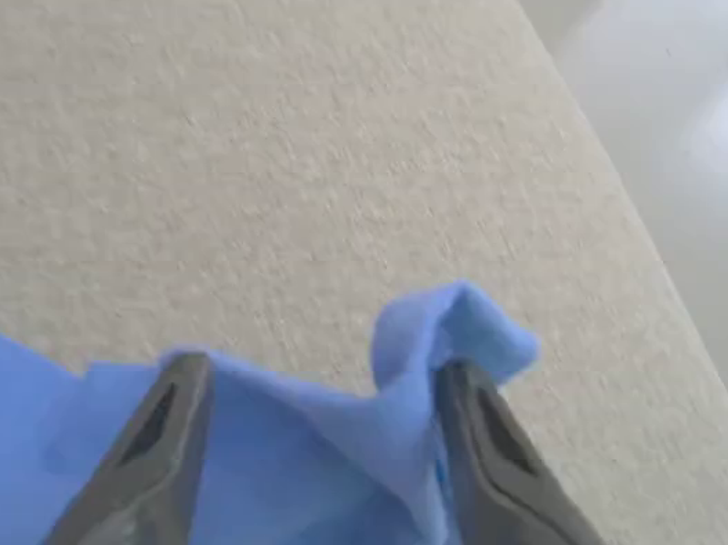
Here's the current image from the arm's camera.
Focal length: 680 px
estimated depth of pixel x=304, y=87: 24 centimetres
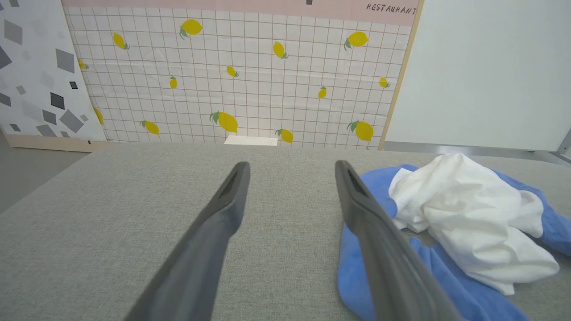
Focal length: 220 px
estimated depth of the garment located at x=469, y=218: 19 centimetres
